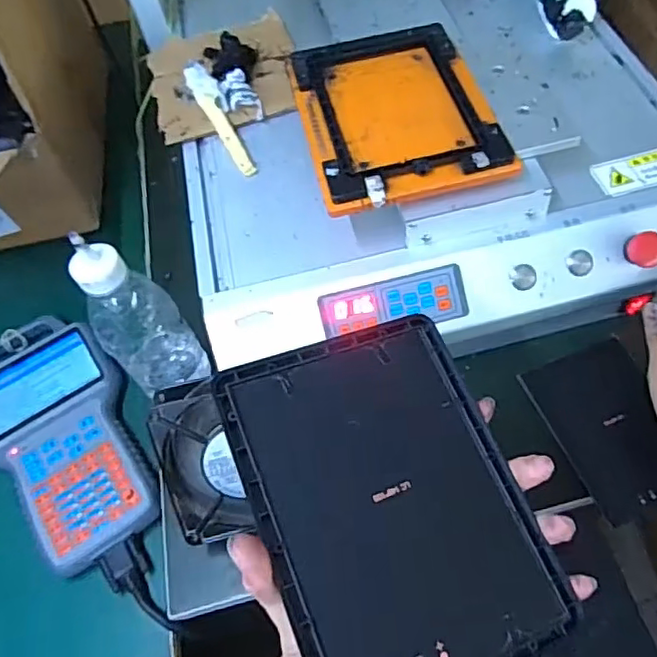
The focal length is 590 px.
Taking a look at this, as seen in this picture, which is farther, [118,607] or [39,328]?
[39,328]

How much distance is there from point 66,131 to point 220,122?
0.674ft

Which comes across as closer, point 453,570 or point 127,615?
point 453,570

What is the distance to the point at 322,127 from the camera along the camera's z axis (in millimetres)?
487

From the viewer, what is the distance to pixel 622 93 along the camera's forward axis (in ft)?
1.81

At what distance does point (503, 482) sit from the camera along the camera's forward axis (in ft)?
0.89

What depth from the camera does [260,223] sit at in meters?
0.51

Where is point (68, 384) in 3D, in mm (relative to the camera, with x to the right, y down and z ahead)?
(-245, 53, 585)

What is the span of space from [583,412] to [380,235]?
0.23 m

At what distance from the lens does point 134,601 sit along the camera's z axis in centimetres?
48.6

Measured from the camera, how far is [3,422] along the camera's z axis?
571 millimetres

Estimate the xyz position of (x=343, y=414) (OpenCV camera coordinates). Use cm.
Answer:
(0.8, 4.1, 28.0)

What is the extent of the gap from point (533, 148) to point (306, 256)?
20.5 centimetres

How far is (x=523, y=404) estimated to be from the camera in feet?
1.66

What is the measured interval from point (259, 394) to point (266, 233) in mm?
256

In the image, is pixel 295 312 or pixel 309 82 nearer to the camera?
pixel 295 312

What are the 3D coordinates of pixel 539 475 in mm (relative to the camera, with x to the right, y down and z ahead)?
(96, 67, 259)

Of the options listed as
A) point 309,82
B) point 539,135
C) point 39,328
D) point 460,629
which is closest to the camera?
point 460,629

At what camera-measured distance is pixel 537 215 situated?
0.47 meters

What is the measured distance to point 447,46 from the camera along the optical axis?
1.694 ft

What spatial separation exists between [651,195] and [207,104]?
408 millimetres

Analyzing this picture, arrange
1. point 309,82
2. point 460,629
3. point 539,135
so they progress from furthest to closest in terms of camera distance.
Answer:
1. point 309,82
2. point 539,135
3. point 460,629

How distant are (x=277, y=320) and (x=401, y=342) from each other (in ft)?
0.59
